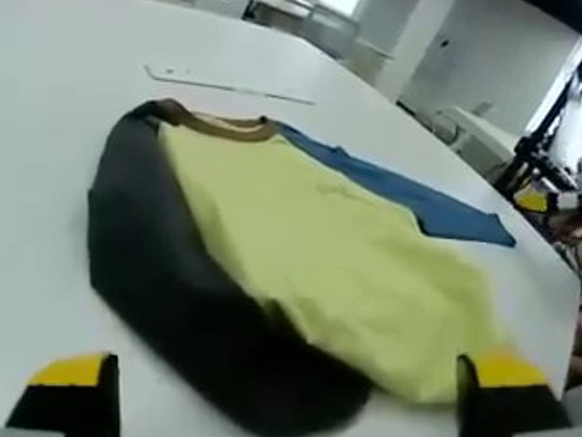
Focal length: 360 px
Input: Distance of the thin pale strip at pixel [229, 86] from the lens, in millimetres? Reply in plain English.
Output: Close to 497 millimeters.
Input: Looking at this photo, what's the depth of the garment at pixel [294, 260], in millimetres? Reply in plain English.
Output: I'd say 228 millimeters.
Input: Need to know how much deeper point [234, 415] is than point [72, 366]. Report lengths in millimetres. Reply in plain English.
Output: 67 millimeters, approximately.
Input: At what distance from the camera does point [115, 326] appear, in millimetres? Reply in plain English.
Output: Point [115, 326] sits about 167 millimeters away.
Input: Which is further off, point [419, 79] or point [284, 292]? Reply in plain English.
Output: Point [419, 79], by depth.
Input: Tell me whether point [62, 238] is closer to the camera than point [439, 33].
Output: Yes
